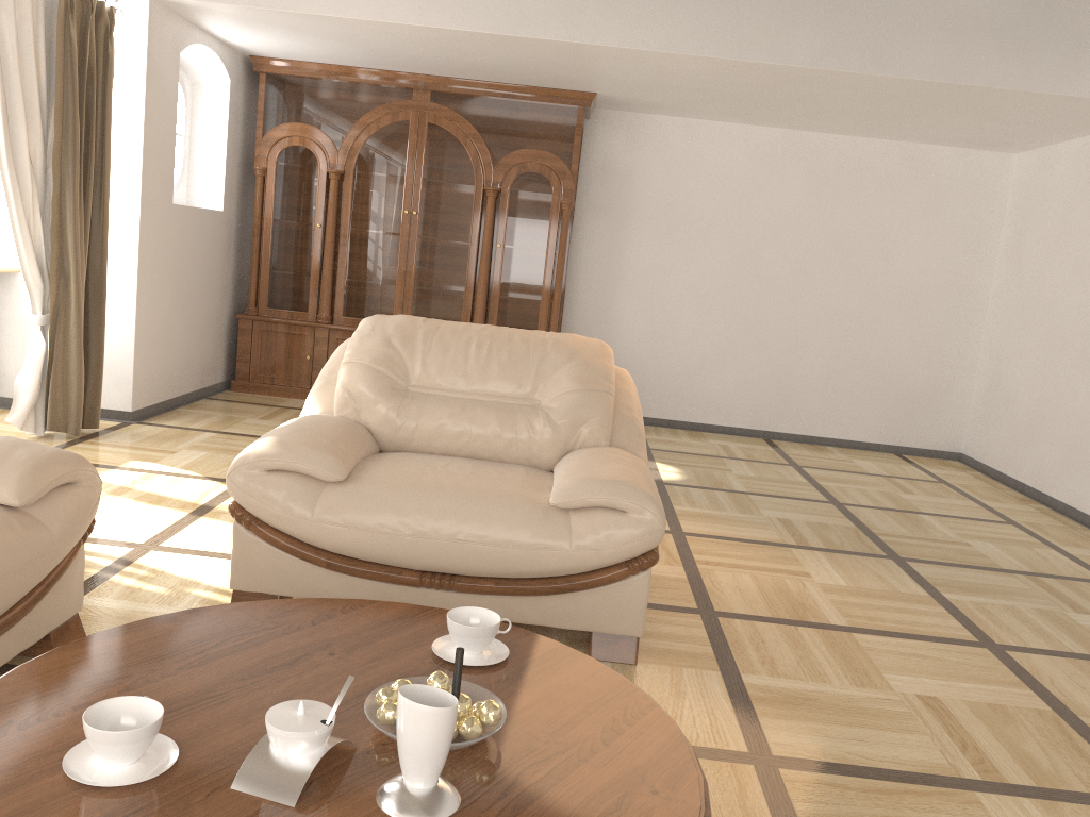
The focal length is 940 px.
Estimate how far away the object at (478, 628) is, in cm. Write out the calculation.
Edge pixels: (447, 628), (509, 628)
Real size ≈ 11.9 cm
Size in pixels = 509 - 447 = 62 px
Distance from the camera = focal length × real size / size in pixels = 940 × 11.9 / 62 = 180.4 cm
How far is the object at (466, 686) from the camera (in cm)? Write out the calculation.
Edge pixels: (363, 704), (507, 719)
Real size ≈ 23.2 cm
Size in pixels = √((507 - 363)² + (719 - 704)²) = 145 px
Distance from the camera = focal length × real size / size in pixels = 940 × 23.2 / 145 = 150.4 cm
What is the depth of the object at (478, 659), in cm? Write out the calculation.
Edge pixels: (431, 648), (509, 654)
Real size ≈ 15.0 cm
Size in pixels = √((509 - 431)² + (654 - 648)²) = 78 px
Distance from the camera = focal length × real size / size in pixels = 940 × 15.0 / 78 = 180.8 cm
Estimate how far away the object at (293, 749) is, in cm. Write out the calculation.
Edge pixels: (351, 675), (287, 806)
Real size ≈ 21.0 cm
Size in pixels = √((351 - 287)² + (806 - 675)²) = 146 px
Distance from the camera = focal length × real size / size in pixels = 940 × 21.0 / 146 = 135.2 cm
